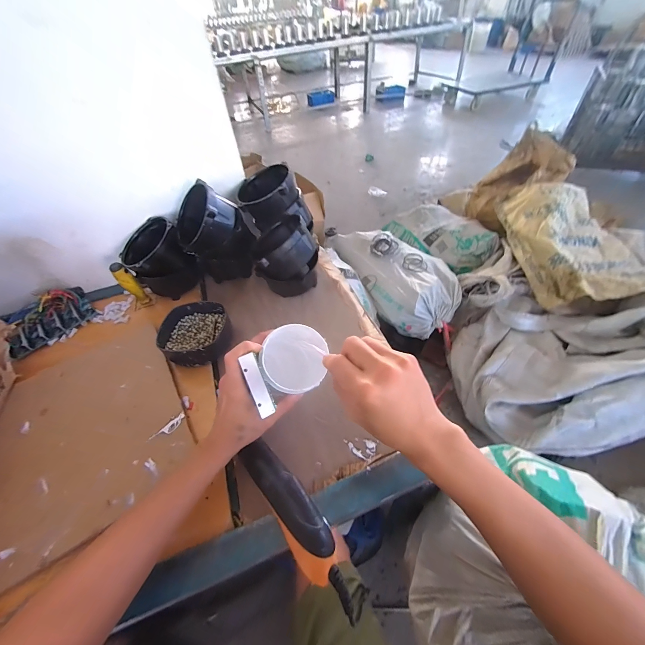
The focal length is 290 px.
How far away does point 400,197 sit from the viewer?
260.6 centimetres

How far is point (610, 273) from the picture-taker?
113.4 cm

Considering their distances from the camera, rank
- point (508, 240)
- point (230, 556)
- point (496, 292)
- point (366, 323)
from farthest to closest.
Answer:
point (508, 240) → point (496, 292) → point (366, 323) → point (230, 556)

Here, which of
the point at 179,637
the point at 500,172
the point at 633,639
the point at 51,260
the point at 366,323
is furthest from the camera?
the point at 500,172

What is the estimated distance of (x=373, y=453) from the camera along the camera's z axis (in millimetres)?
411

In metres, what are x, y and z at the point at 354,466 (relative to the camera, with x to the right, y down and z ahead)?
(0.045, 0.200, 0.402)

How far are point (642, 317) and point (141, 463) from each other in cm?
153.5

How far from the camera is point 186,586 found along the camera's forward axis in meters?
0.332

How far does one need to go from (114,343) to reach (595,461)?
1627mm

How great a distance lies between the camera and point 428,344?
4.662 feet

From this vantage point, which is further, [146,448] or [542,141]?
[542,141]

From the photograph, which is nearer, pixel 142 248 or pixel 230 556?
pixel 230 556

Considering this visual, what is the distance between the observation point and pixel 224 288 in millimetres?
675

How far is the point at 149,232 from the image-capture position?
2.125ft

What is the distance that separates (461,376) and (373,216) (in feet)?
5.481

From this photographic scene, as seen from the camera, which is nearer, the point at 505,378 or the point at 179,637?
the point at 179,637

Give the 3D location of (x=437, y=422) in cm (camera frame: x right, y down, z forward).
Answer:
(10.8, 9.3, 27.1)

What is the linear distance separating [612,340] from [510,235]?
0.599 meters

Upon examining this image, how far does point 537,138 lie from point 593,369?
1.303m

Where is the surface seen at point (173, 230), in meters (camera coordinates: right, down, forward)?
(-0.312, -0.194, 0.608)

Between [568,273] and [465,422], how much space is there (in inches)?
27.55

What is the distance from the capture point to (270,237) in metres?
0.615

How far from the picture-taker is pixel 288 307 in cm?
61.5
